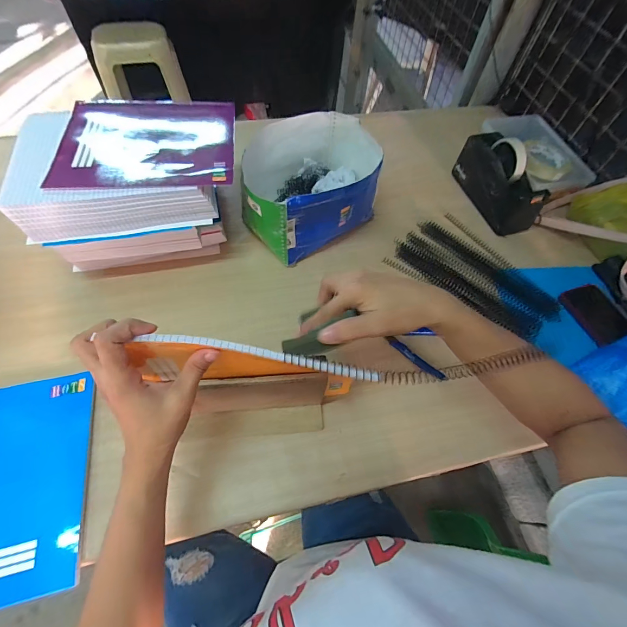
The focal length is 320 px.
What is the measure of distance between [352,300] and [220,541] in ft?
1.75

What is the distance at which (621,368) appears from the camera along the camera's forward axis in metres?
0.47

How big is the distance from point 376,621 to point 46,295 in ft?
2.20

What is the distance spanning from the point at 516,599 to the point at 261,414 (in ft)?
1.11

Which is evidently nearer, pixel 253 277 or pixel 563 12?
pixel 253 277

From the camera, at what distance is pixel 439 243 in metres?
0.66

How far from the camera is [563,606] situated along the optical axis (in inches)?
7.05

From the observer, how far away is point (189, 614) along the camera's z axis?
1.642 ft

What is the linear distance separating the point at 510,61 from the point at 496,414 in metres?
0.99

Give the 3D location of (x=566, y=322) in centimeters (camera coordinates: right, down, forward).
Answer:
(45.3, 1.6, 57.6)

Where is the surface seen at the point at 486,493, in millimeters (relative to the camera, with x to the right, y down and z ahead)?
(669, 698, 1246)

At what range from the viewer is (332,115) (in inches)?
24.74

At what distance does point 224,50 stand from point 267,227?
2446 millimetres

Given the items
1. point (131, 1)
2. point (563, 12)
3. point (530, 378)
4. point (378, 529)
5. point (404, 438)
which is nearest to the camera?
point (530, 378)

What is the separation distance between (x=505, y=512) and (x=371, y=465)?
1.13 metres

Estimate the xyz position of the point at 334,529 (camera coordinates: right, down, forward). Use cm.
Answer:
(3.9, 39.0, 58.1)

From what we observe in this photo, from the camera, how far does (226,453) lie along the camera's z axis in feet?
1.46

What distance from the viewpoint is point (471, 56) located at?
0.97 m

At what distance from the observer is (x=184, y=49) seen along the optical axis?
2156mm

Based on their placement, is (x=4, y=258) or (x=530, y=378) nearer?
(x=530, y=378)

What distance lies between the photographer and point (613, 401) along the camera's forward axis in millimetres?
467

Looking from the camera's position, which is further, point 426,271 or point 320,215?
point 426,271

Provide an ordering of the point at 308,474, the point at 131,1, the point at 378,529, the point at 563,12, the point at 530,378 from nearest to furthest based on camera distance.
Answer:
the point at 530,378, the point at 308,474, the point at 378,529, the point at 563,12, the point at 131,1
